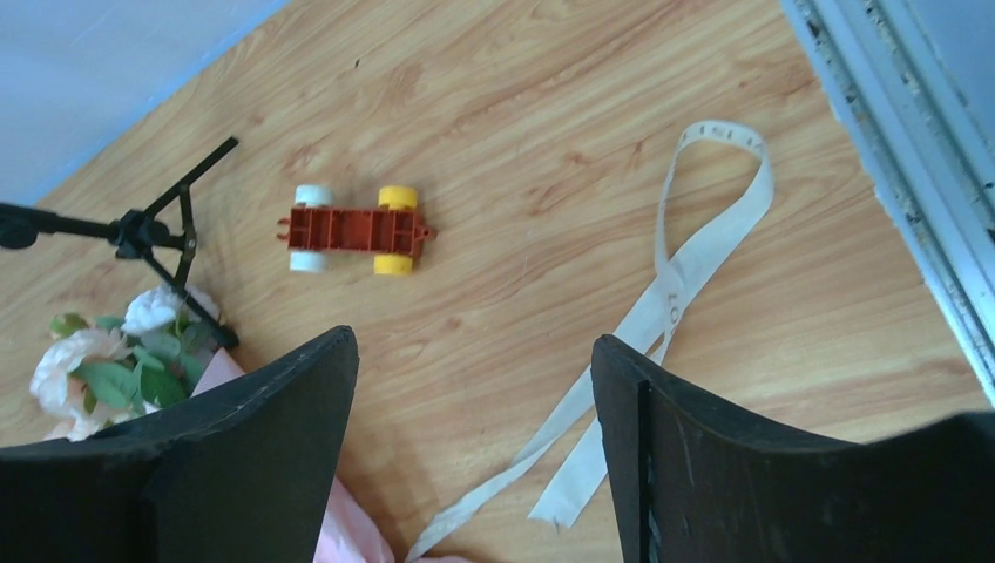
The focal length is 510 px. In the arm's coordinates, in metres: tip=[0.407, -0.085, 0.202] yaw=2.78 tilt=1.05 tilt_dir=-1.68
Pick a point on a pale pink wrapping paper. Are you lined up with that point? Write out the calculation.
Pale pink wrapping paper: pixel (350, 540)
Going straight down, the gripper lands at: (603, 340)
Gap right in the picture ≈ -0.158 m
Gap up in the picture ≈ -0.128 m
Picture right, in the arm's axes = (cos(yaw), sin(yaw)) = (cos(2.78), sin(2.78)) = (-0.935, 0.354)
Picture up, in the arm's axes = (-sin(yaw), cos(yaw)) = (-0.354, -0.935)
Move = gap right * picture right + gap up * picture up = -0.158 * (-0.935, 0.354) + (-0.128) * (-0.354, -0.935) = (0.193, 0.064) m
Target = tip + move = (0.407, -0.085) + (0.193, 0.064) = (0.600, -0.021) m
Distance to move = sqrt(0.193^2 + 0.064^2) = 0.203 m
Lined up (within 0.02 m)? 0.203 >= 0.02, so no
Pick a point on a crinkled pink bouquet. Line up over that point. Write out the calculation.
Crinkled pink bouquet: pixel (122, 364)
Going straight down, the gripper lands at: (603, 340)
Gap right in the picture ≈ -0.377 m
Gap up in the picture ≈ -0.018 m
Picture right, in the arm's axes = (cos(yaw), sin(yaw)) = (cos(2.78), sin(2.78)) = (-0.935, 0.354)
Picture up, in the arm's axes = (-sin(yaw), cos(yaw)) = (-0.354, -0.935)
Move = gap right * picture right + gap up * picture up = -0.377 * (-0.935, 0.354) + (-0.018) * (-0.354, -0.935) = (0.359, -0.117) m
Target = tip + move = (0.407, -0.085) + (0.359, -0.117) = (0.766, -0.202) m
Distance to move = sqrt(0.359^2 + (-0.117)^2) = 0.378 m
Lined up before the move (within 0.02 m)? 0.378 >= 0.02, so no
